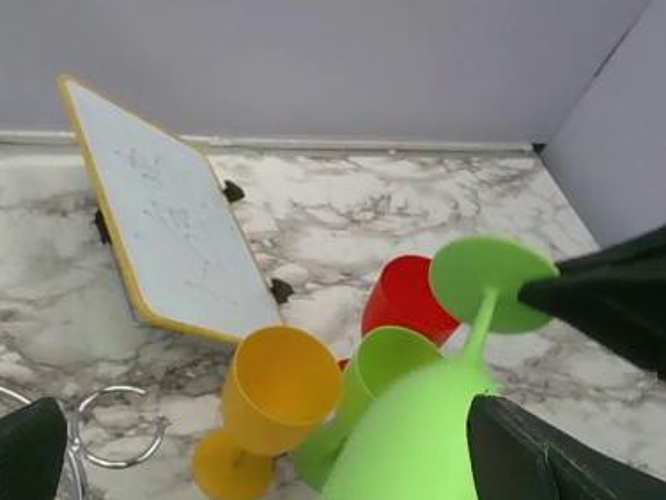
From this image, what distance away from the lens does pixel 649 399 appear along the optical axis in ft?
2.798

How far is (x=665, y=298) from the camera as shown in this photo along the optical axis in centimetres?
34.6

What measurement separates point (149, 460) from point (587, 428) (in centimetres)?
49.5

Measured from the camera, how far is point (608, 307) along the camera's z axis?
35.9cm

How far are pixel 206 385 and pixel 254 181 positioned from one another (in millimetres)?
303

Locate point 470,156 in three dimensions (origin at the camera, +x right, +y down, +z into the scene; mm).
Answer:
(204, -136, 1068)

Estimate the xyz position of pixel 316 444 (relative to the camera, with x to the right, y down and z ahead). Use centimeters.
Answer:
(-1.6, 18.1, 63.3)

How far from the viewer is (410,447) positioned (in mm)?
279

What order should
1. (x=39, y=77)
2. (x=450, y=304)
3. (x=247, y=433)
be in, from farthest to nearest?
(x=39, y=77)
(x=247, y=433)
(x=450, y=304)

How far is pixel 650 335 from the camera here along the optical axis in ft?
1.175

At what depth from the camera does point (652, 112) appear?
39.47 inches

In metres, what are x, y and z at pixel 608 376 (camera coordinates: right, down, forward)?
(0.338, 0.156, 0.854)

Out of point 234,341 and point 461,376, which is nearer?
point 461,376

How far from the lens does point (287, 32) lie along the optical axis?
0.826m

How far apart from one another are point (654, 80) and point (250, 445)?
0.795 m

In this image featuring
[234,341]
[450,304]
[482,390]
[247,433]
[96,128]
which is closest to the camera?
[482,390]

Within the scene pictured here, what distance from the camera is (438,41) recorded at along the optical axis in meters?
0.919

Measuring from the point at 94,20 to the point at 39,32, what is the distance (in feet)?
0.185

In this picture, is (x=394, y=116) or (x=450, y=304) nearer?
(x=450, y=304)

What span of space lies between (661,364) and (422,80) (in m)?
0.668

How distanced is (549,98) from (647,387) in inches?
18.10

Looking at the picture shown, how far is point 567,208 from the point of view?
106.6 centimetres

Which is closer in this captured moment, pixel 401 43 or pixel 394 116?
pixel 401 43
